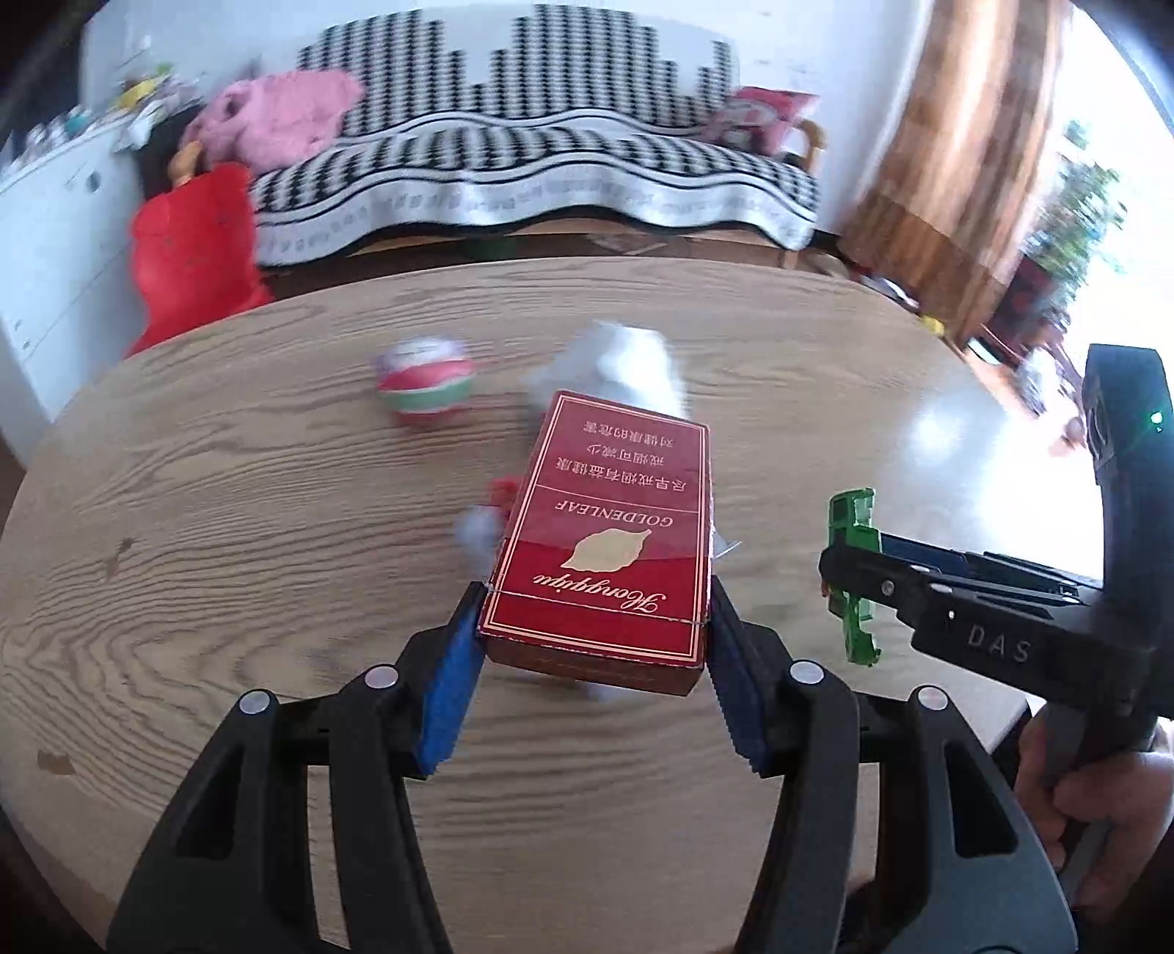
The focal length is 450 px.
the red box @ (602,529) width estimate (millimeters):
55
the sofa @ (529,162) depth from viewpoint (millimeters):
769
